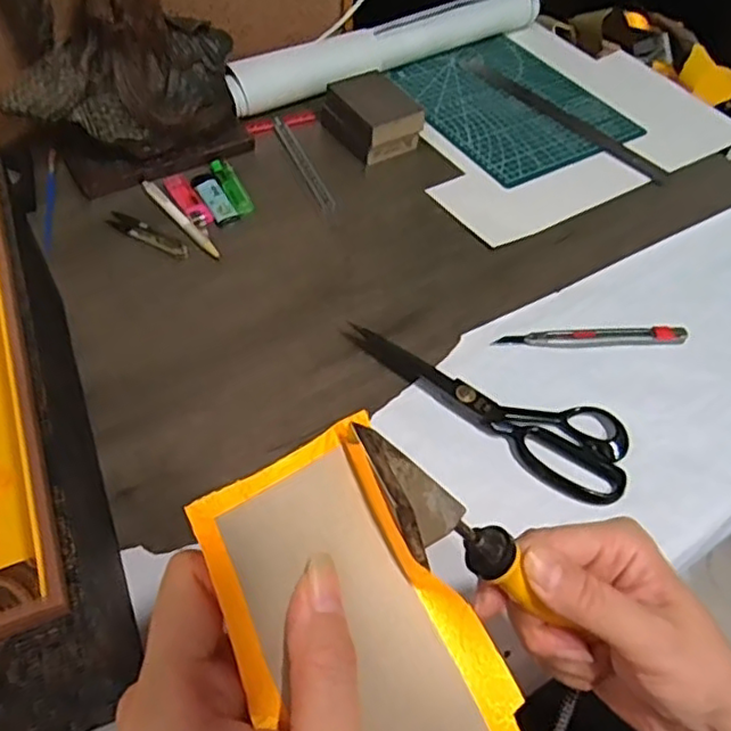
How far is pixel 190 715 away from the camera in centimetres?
18.1

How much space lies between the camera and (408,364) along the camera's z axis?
56.1cm

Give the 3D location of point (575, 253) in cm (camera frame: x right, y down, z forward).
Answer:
(21.2, -11.3, 68.7)

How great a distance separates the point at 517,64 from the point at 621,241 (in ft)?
1.133

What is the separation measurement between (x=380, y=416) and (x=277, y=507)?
0.322 m

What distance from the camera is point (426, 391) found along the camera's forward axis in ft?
1.815

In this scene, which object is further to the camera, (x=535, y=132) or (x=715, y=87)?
(x=715, y=87)

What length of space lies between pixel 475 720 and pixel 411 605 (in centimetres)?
4.3

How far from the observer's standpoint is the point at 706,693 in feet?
0.899

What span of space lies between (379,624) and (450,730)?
0.042 metres

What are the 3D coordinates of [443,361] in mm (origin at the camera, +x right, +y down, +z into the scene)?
(66, -3, 582)

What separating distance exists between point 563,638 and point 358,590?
0.367 feet

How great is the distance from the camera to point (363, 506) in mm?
240

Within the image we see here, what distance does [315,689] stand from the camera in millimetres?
195

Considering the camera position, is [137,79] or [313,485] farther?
[137,79]

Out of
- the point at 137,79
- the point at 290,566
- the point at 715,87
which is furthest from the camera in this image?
the point at 715,87

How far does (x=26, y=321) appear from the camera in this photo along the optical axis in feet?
1.279

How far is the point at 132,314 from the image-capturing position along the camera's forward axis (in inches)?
23.68

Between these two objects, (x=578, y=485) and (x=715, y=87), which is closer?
(x=578, y=485)

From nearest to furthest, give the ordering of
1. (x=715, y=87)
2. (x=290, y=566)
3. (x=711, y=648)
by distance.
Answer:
(x=290, y=566) < (x=711, y=648) < (x=715, y=87)

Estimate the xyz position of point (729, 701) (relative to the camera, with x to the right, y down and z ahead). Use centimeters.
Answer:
(14.9, 13.7, 27.9)

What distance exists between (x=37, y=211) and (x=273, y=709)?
0.636 m

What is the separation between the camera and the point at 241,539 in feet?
0.674
